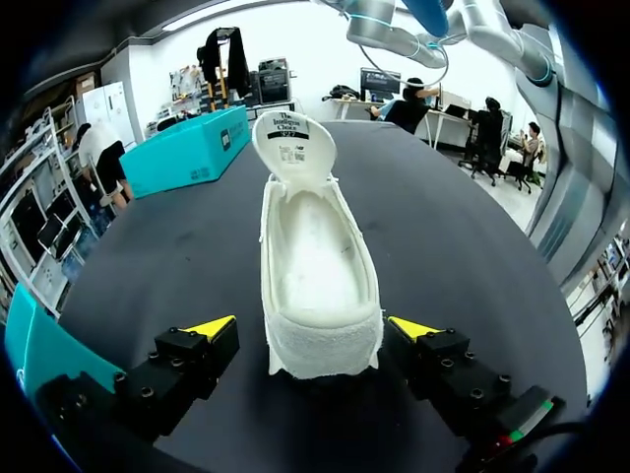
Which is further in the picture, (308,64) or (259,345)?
(308,64)

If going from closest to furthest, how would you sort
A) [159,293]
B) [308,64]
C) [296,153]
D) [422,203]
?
1. [296,153]
2. [159,293]
3. [422,203]
4. [308,64]

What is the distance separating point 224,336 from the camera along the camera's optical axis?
0.085 meters

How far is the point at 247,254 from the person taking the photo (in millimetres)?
260

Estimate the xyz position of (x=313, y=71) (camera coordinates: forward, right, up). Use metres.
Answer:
(2.203, 0.005, 2.388)

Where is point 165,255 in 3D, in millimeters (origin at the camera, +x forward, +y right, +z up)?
(264, -228, -22)

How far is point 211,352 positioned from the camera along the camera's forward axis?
0.069 metres

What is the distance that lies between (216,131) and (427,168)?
21.09 inches

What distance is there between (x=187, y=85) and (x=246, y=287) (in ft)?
11.915

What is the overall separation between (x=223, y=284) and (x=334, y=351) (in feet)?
0.614

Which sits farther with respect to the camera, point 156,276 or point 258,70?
point 258,70

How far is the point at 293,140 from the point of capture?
0.160m

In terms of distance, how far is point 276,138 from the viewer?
0.515 ft

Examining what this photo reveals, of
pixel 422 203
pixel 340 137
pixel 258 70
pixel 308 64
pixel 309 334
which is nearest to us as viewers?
pixel 309 334

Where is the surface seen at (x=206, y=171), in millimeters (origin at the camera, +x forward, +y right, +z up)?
(415, -246, 160)

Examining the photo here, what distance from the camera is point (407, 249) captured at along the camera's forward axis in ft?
0.838

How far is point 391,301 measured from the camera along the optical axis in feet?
0.666

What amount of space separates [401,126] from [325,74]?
4.578 ft

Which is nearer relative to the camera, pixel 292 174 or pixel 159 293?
pixel 292 174

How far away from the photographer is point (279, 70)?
1.913 m

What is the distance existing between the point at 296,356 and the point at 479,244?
12.74 inches

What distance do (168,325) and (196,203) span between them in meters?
0.265

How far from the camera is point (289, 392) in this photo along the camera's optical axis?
0.142m
